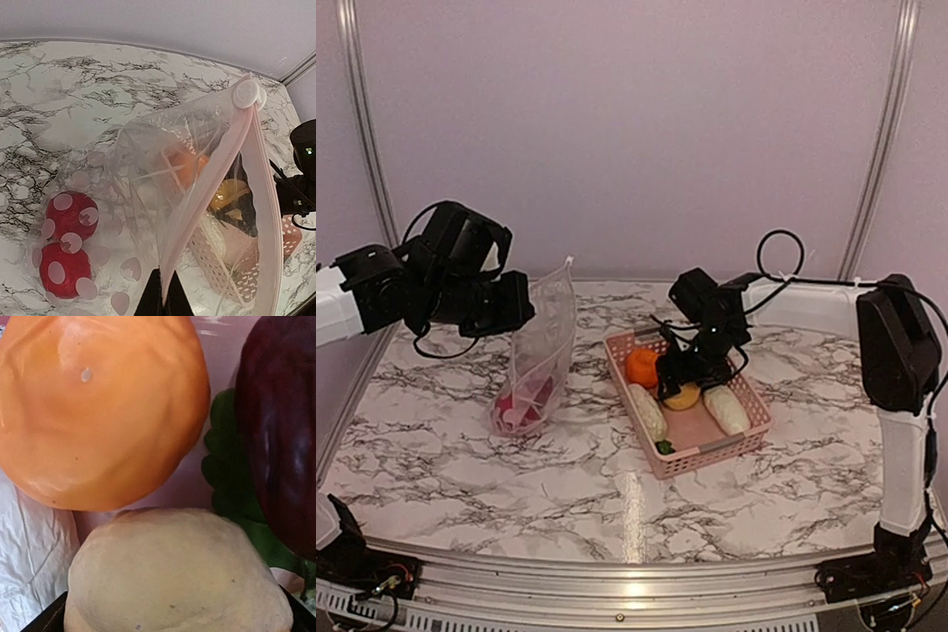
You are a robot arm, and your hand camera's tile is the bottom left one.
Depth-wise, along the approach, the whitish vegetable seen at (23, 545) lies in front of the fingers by 0.6 centimetres.
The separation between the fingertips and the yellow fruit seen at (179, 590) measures 4.1 centimetres.
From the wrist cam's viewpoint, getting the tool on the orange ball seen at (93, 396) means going up.
